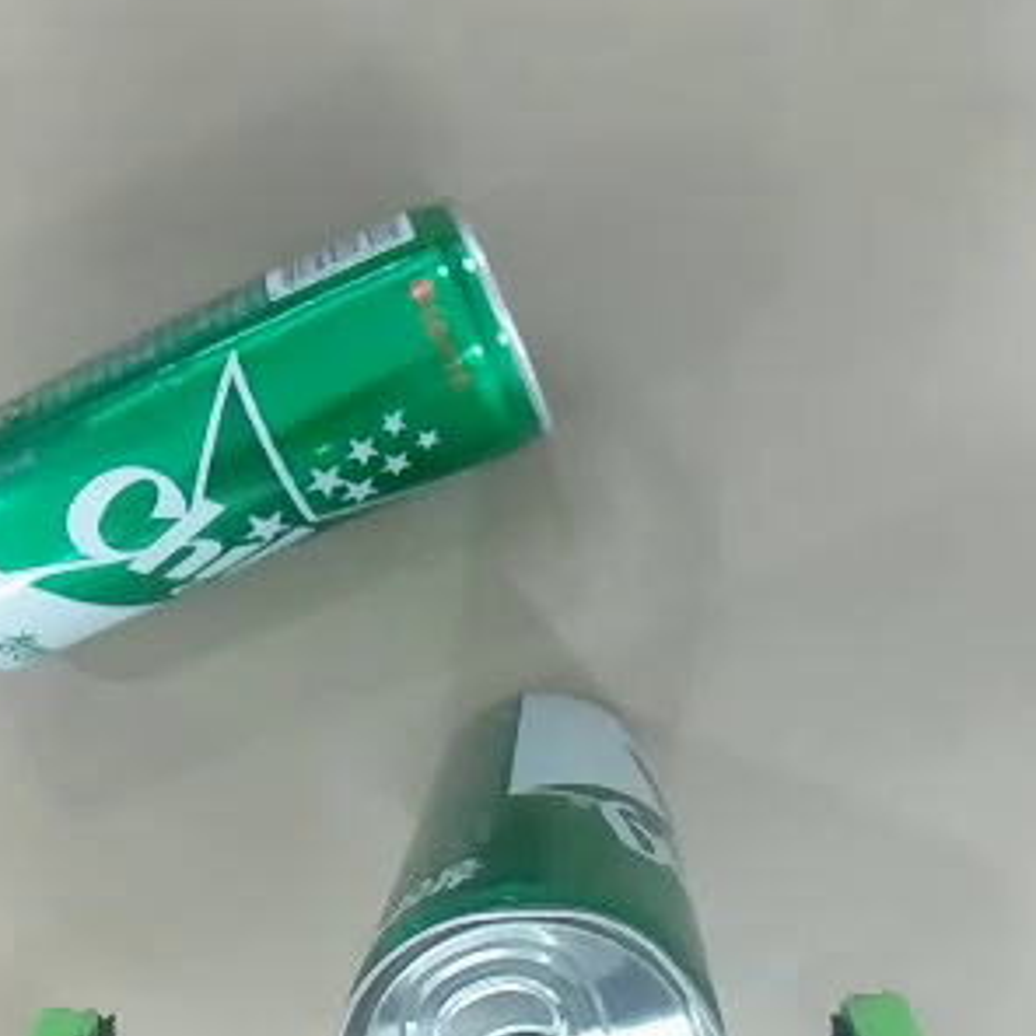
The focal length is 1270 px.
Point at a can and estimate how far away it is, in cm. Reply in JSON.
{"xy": [355, 376], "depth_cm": 22.7}
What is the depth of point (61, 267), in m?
0.274
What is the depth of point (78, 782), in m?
0.295
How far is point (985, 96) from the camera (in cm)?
24.5
